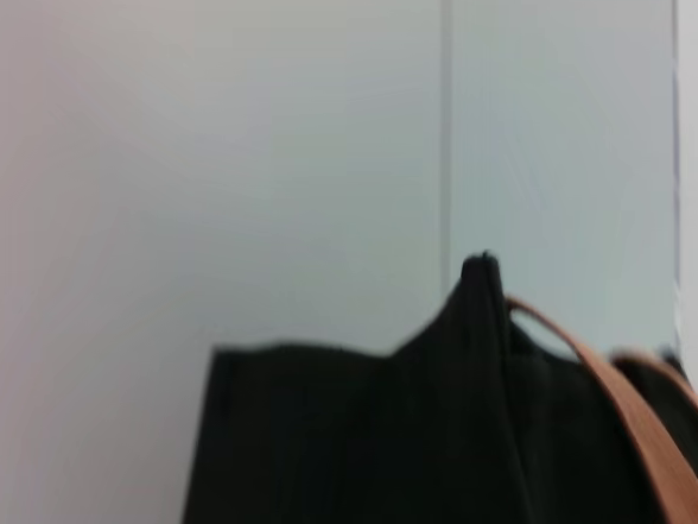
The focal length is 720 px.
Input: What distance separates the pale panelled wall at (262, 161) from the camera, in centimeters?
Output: 42.8
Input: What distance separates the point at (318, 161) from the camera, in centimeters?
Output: 45.7
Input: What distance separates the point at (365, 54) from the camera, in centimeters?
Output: 49.2
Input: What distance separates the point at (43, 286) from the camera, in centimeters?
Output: 35.4
